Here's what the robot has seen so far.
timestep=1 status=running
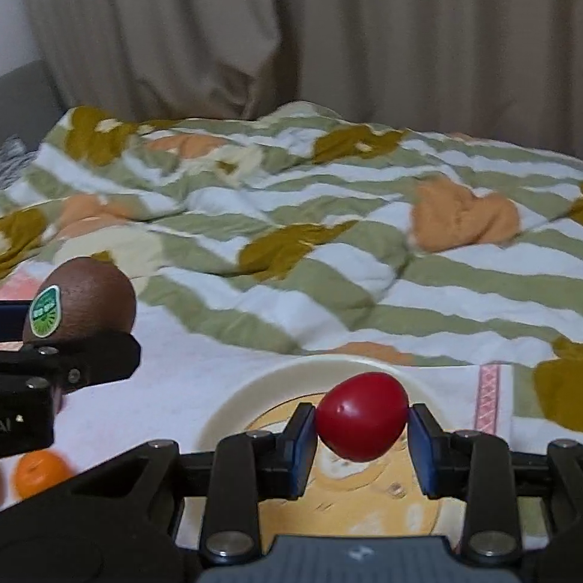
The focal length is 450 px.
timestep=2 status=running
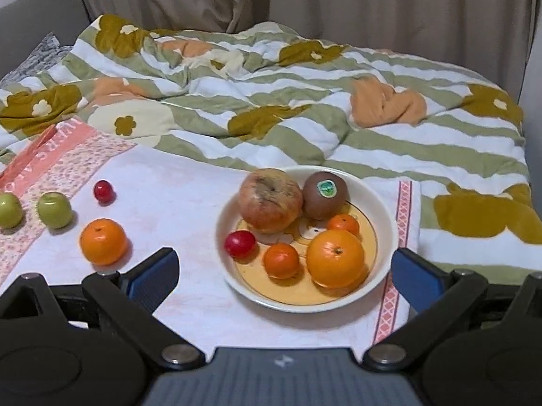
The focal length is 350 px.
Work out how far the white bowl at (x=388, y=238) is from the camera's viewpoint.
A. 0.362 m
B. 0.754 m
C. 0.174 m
A.
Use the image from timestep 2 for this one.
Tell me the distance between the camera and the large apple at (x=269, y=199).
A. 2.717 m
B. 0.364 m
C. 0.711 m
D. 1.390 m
B.
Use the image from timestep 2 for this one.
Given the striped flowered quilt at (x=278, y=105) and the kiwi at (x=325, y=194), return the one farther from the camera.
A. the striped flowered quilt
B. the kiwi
A.
